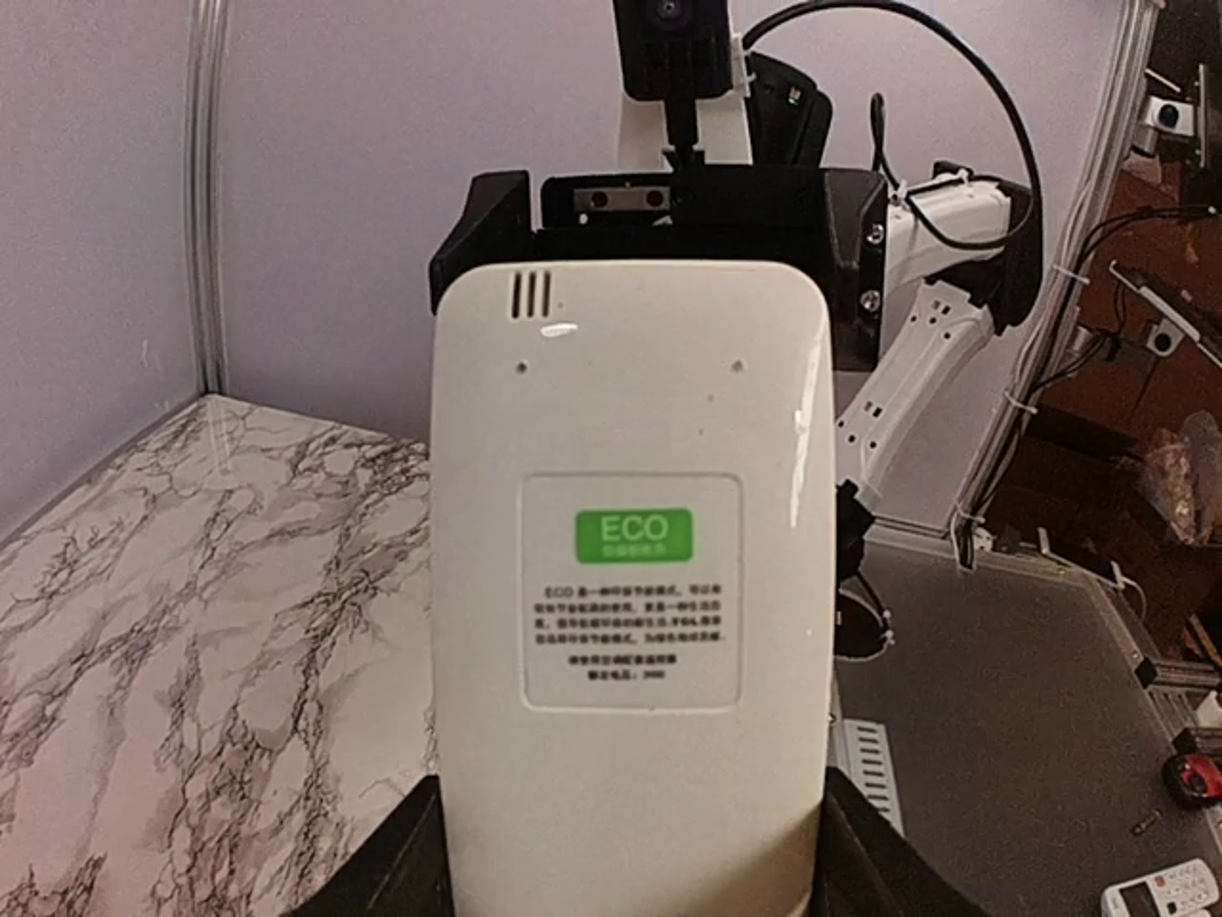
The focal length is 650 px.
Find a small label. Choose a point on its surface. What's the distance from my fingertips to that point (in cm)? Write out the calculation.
Where the fingertips would meet: at (629, 806), depth: about 9.3 cm
Small label: at (613, 535), depth: about 8.1 cm
Ahead = object depth - fingertip depth = 8.1 - 9.3 = -1.2 cm
Right of the fingertips: about -0.2 cm
Down from the fingertips: about -4.5 cm
Distance = sqrt(ahead^2 + right^2 + down^2) = sqrt((-1.2)^2 + (-0.2)^2 + (-4.5)^2) = 4.7 cm
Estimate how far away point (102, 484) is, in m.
0.543
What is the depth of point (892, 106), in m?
0.524
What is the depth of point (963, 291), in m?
0.455
